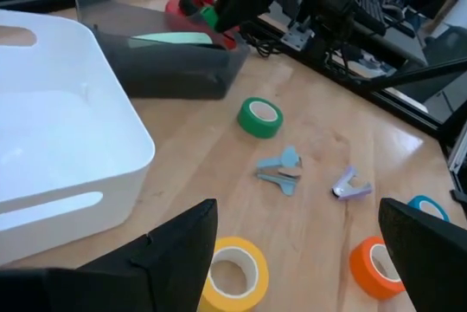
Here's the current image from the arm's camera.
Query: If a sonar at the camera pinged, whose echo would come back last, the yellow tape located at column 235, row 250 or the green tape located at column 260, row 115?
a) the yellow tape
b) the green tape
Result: b)
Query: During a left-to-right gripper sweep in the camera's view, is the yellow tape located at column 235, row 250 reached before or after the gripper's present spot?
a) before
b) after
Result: a)
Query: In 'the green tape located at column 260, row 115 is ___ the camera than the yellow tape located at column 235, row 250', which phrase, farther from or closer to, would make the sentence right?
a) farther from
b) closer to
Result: a)
